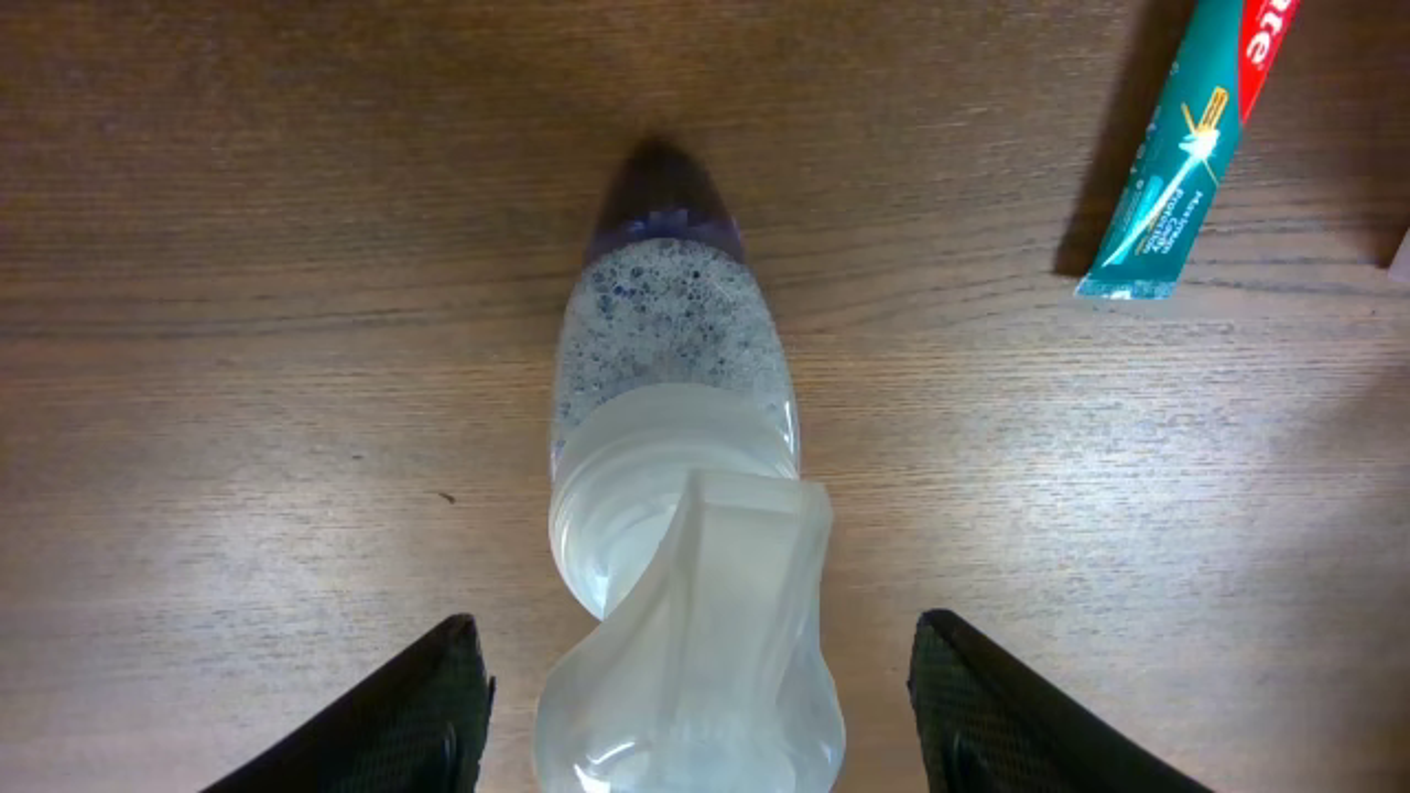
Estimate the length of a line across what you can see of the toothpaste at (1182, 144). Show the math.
Physical size ≈ 2.4 cm
Opposite edges: (1147, 129), (1226, 164)
Size in pixels = √((1226 - 1147)² + (164 - 129)²) = 86 px
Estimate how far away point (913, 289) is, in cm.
22.9
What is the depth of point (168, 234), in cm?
21.0
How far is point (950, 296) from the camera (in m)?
0.231
